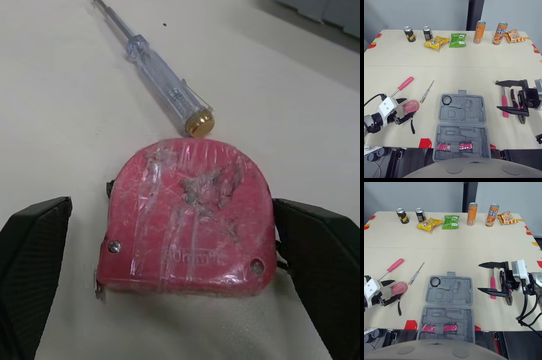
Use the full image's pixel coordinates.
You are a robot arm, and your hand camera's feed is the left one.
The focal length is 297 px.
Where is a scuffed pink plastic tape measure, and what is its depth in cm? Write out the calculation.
Position in the image: (188, 217)
Edge pixels: (109, 211), (273, 220)
Span in pixels = sqrt((273 - 109)^2 + (220 - 211)^2) = 164 px
True span: about 5.1 cm
Depth = focal length * true span / span in pixels = 297 * 5.1 / 164 = 9.2 cm
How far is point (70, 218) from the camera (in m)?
0.112
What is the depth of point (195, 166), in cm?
10.1
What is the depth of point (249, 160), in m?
0.100
